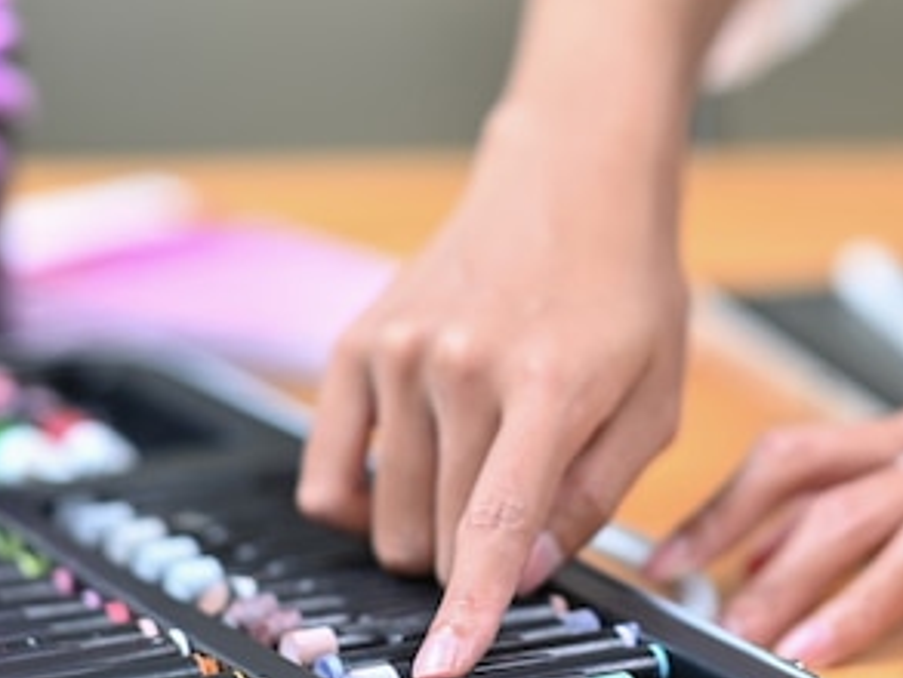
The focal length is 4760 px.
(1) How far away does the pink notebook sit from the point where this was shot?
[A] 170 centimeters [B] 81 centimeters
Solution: A
